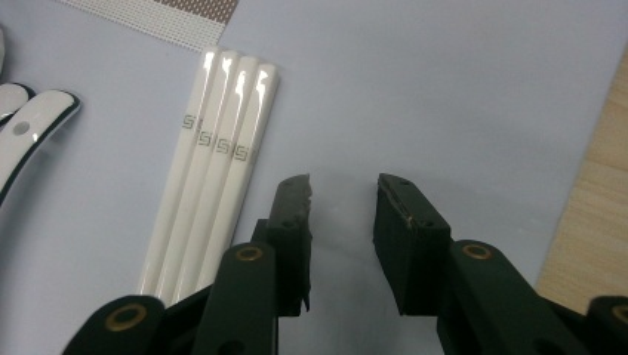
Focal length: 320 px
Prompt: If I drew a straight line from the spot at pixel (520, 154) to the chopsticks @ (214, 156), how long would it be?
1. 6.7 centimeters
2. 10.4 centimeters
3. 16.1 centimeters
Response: 2.

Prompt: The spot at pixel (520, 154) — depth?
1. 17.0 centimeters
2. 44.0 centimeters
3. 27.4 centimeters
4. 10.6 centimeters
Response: 4.

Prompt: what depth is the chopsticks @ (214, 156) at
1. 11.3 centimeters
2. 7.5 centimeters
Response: 1.

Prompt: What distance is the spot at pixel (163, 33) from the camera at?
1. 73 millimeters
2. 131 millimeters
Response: 2.

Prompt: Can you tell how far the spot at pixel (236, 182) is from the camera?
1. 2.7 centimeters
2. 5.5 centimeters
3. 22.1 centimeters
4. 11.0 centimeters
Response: 4.

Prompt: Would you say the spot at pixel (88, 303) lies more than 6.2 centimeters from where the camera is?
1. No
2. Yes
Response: 2.

